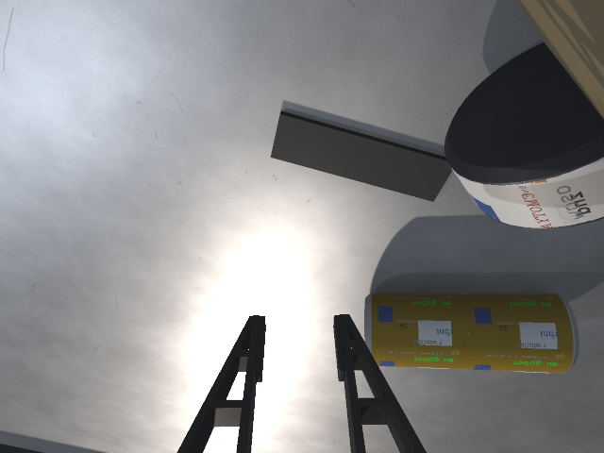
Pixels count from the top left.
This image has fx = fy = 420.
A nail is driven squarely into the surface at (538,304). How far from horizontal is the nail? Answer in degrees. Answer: approx. 10 degrees
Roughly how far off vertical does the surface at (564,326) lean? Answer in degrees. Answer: approx. 25 degrees
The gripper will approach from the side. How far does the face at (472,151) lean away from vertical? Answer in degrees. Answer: approx. 0 degrees
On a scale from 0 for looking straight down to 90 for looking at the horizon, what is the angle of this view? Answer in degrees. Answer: approx. 44 degrees
